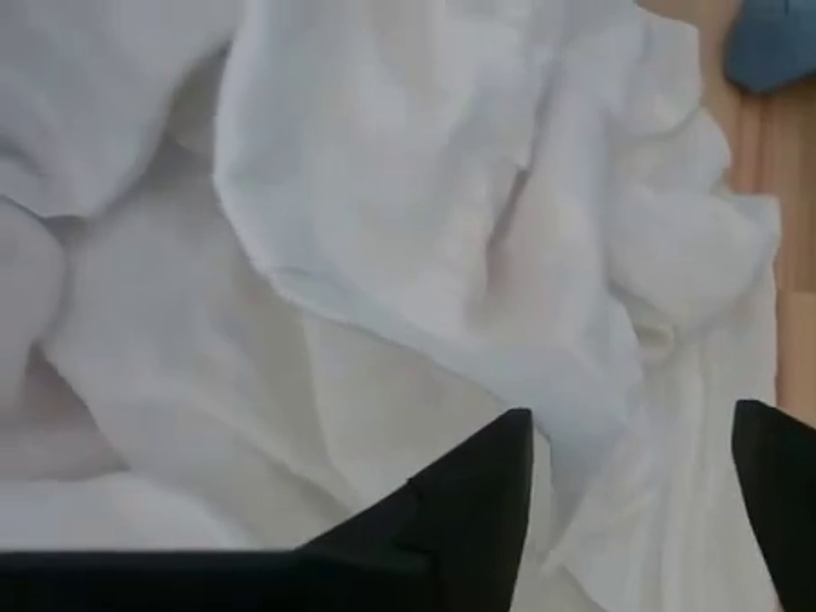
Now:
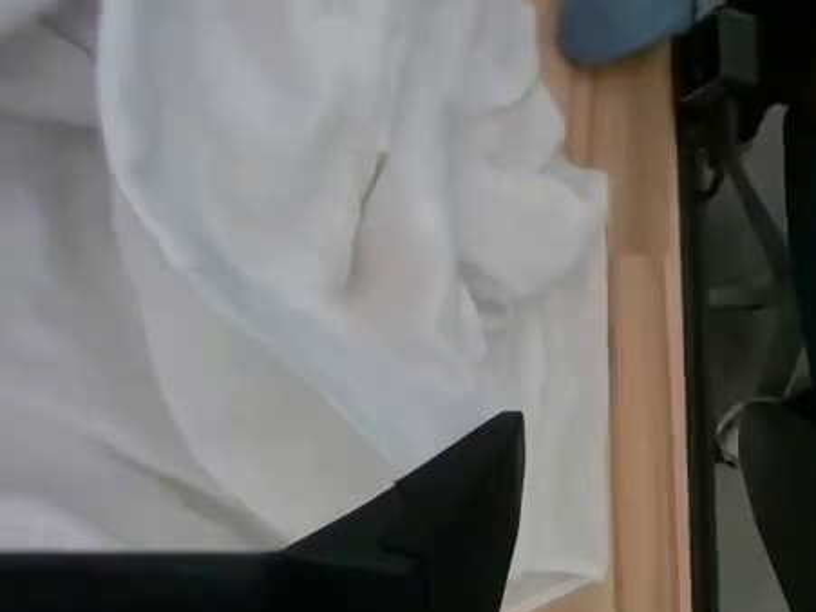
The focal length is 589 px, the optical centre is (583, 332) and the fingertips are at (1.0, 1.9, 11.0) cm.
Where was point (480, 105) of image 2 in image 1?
[642, 127]
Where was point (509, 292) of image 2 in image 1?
[670, 320]
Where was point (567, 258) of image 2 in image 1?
[733, 284]
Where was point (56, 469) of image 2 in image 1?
[213, 465]
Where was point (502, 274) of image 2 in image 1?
[661, 300]
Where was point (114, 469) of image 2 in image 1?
[262, 470]
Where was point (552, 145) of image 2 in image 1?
[717, 170]
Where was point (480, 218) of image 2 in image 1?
[639, 236]
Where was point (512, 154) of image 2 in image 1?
[674, 176]
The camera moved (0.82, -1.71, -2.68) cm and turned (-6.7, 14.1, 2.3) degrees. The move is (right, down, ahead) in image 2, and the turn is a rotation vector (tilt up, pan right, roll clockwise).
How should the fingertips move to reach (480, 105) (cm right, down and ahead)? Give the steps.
Same point in image 1: (642, 127)
Lens distortion: small
With the camera's turn undone = (642, 127) rotated by (6.7, -14.1, -2.3) degrees = (485, 45)
Shift in y = 45 - 105 = -60 px
Pixels from centre = 45 - 332 = -287 px
Depth = (focal length * move down - pixels from centre * move ahead) / shift = (589 * (-1.71) - (-287) * (-2.68)) / (-60) = (-1007.19 - 769.16) / (-60) = -1776.35 / (-60) = 29.6 cm
Right of the camera = (x - centre x) * depth / focal length = (480 - 583) * 29.6 / 589 = -5.2 cm
Down from the camera = (y - centre y) * depth / focal length = (105 - 332) * 29.6 / 589 = -11.4 cm
From the fingertips = (right, down, depth) - fingertips = (-5.2, -11.4, 29.6) - (1.0, 1.9, 11.0) = (-6.2, -13.3, 18.6) cm
Is that point where the fingertips would close? no
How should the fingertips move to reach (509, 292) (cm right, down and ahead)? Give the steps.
Same point in image 1: (670, 320)
Lens distortion: small
With the camera's turn undone = (670, 320) rotated by (6.7, -14.1, -2.3) degrees = (522, 250)
Shift in y = 250 - 292 = -42 px
Pixels from centre = 250 - 332 = -82 px
Depth = (focal length * move down - pixels from centre * move ahead) / shift = (589 * (-1.71) - (-82) * (-2.68)) / (-42) = (-1007.19 - 219.76) / (-42) = -1226.95 / (-42) = 29.2 cm
Right of the camera = (x - centre x) * depth / focal length = (509 - 583) * 29.2 / 589 = -3.7 cm
Down from the camera = (y - centre y) * depth / focal length = (292 - 332) * 29.2 / 589 = -2.0 cm
From the fingertips = (right, down, depth) - fingertips = (-3.7, -2.0, 29.2) - (1.0, 1.9, 11.0) = (-4.7, -3.9, 18.2) cm
Is that point where the fingertips would close? no
